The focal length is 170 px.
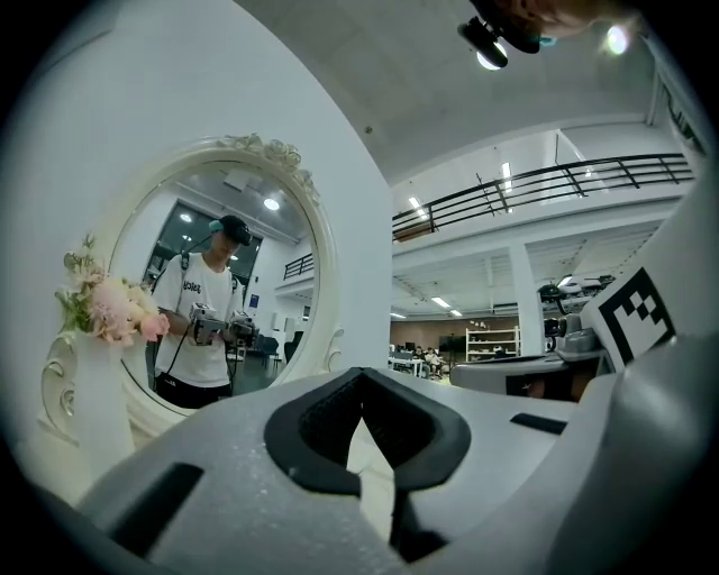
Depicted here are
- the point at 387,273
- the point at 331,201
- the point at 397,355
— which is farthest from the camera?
the point at 397,355

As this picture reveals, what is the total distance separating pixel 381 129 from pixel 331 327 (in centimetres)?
451.1

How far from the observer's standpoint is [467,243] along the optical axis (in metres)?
2.140

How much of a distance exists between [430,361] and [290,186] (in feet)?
19.283

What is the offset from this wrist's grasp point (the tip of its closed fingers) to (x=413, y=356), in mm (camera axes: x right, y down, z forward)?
(1760, 2253, 4987)

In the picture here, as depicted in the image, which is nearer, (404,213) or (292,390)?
(292,390)

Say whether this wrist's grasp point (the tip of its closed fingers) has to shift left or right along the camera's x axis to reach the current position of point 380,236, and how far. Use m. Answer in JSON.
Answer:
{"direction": "right", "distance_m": 0.089}

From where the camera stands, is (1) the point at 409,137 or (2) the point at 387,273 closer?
(2) the point at 387,273

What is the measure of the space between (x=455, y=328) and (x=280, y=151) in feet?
21.141

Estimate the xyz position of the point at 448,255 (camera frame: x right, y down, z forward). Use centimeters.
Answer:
(132.4, -44.4, 231.5)

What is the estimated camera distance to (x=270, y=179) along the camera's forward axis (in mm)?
369

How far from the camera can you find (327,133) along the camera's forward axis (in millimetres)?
532

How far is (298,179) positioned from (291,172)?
0.082ft

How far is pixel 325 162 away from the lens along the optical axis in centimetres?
49.7

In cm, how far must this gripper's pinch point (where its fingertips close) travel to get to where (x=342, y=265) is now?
42.9

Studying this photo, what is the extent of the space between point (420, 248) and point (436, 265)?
379 mm

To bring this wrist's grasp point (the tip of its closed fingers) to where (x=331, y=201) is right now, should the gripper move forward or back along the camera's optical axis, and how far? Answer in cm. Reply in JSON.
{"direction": "forward", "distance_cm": 39.6}

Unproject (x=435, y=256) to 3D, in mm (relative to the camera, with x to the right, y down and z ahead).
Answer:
(1172, -445, 2462)

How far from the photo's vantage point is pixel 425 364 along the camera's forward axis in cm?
476.2

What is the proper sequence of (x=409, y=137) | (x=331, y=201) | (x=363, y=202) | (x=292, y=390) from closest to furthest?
(x=292, y=390)
(x=331, y=201)
(x=363, y=202)
(x=409, y=137)

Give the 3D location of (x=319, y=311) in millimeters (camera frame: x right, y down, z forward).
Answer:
(-103, 68, 430)

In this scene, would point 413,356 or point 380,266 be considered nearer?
point 380,266

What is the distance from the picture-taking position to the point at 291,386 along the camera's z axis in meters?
0.078

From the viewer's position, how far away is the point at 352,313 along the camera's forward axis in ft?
1.766

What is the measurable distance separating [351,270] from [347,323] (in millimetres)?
175

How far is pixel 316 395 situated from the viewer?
0.234 feet

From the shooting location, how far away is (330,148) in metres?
0.532
